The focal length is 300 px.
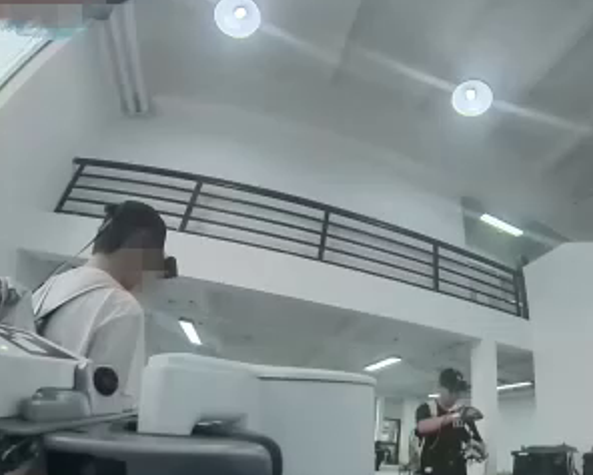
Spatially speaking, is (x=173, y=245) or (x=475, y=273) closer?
(x=173, y=245)

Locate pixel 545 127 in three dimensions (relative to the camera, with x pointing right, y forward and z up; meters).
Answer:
(3.340, 3.541, 1.830)

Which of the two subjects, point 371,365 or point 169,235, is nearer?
point 169,235

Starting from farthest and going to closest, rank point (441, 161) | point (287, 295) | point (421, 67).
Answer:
1. point (441, 161)
2. point (421, 67)
3. point (287, 295)

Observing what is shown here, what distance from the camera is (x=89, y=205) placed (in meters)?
3.038

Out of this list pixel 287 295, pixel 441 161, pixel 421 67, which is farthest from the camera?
pixel 441 161

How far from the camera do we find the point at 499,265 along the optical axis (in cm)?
357.0

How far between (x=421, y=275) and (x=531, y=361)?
6.947ft

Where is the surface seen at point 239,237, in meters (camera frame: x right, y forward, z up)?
(-0.566, 3.120, 0.009)

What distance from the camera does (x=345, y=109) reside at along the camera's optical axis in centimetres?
392.2

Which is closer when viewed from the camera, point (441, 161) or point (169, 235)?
point (169, 235)

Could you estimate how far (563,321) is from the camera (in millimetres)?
2501

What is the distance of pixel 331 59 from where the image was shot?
3.523m

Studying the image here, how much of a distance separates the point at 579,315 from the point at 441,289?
162.4 cm

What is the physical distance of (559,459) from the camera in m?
1.494

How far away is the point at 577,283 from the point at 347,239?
2.675 meters

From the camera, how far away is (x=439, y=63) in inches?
130.61

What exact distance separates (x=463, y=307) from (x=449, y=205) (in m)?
1.570

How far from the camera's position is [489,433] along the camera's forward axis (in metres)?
2.286

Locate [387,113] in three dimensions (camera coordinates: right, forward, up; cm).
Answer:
(110.0, 388.4, 164.1)

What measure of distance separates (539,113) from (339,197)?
119.84 inches

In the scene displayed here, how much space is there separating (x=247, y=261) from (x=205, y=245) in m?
0.427

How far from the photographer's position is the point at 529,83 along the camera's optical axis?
10.664ft
